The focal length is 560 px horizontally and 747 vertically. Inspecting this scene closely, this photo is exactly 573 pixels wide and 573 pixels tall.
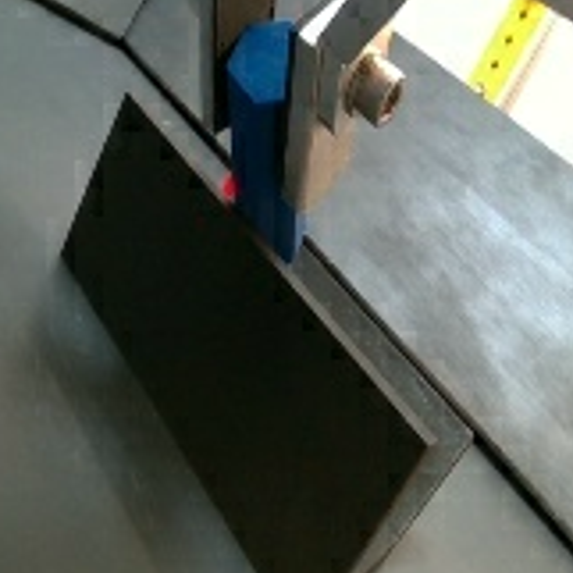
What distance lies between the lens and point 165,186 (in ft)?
0.534

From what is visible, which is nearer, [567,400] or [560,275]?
[567,400]

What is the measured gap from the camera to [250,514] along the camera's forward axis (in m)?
0.145

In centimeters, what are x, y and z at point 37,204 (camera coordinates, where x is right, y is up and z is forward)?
(-9.3, 2.3, 19.9)

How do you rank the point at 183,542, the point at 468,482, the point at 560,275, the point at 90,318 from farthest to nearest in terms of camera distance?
the point at 560,275 → the point at 468,482 → the point at 90,318 → the point at 183,542

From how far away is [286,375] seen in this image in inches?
5.57

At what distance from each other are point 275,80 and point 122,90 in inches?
11.78

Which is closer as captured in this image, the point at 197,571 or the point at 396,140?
the point at 197,571

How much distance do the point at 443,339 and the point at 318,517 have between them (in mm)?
251

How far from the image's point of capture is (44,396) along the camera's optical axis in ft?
0.440

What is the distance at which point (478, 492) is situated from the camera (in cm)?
29.3

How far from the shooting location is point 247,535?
0.145 m

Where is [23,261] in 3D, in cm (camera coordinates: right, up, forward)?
(-8.2, 0.6, 16.7)

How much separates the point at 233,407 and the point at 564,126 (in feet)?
1.545

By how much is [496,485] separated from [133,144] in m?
0.249

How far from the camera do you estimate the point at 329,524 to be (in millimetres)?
134

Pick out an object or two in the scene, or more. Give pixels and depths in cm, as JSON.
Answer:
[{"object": "blue peg", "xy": [254, 94], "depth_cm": 13.4}]

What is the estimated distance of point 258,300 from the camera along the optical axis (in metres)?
0.146
